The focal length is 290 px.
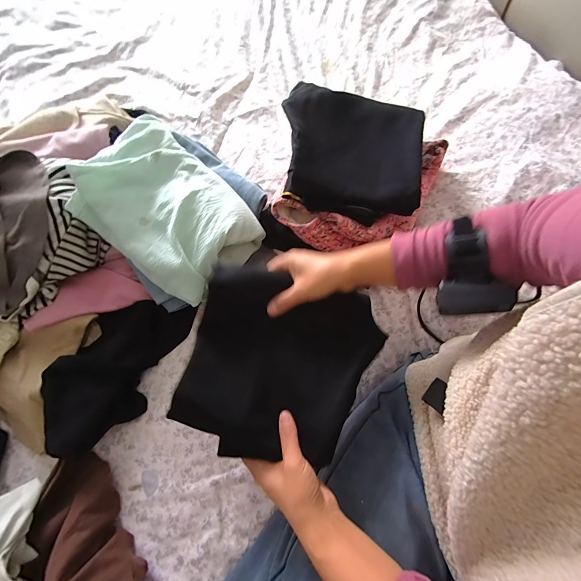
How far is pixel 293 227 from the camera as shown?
1.498ft

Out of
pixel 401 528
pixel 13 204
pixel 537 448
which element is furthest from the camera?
pixel 13 204

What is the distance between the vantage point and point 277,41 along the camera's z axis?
0.754 meters

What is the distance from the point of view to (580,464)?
15.2 cm

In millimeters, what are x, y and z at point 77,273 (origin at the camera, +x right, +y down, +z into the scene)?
(-368, -29, 508)

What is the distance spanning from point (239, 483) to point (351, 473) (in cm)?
18.0

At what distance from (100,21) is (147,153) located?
2.267ft

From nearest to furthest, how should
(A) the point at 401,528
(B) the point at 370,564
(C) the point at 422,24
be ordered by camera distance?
(B) the point at 370,564
(A) the point at 401,528
(C) the point at 422,24

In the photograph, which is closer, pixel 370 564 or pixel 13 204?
pixel 370 564

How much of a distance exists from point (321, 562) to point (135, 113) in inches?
34.78

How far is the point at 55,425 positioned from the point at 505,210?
2.038ft

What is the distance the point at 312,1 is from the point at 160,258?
2.546ft

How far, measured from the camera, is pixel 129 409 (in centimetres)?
47.3

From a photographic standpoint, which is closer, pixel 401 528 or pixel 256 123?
pixel 401 528

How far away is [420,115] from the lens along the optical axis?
1.584ft

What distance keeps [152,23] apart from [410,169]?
871 millimetres

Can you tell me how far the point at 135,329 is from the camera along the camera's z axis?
1.651 feet

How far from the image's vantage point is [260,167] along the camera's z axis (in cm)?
64.0

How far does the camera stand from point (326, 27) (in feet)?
2.308

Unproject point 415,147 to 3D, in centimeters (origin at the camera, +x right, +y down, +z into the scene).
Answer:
(19.7, -22.5, 46.0)

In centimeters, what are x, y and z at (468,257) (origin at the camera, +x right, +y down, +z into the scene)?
(18.2, -3.4, 29.9)

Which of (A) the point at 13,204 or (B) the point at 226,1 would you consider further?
(B) the point at 226,1

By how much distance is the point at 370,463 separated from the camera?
36.4 centimetres
